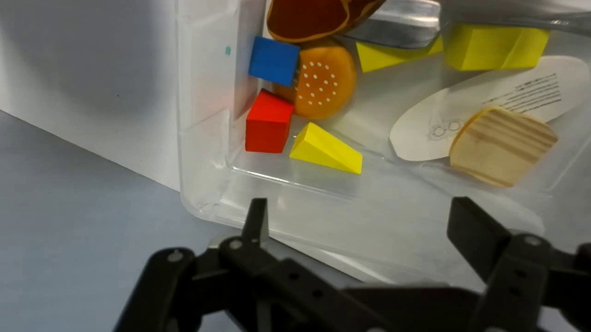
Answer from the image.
Side to side, the width of the blue block at (275, 61) is about 1.4 inches.
The camera's distance to the orange seeded bun comes out to 10.7 inches.
For the yellow wedge versus the metal scoop, closer to the camera is the metal scoop.
From where the picture was taken, the red block at (268, 122) is about 10.7 inches away.
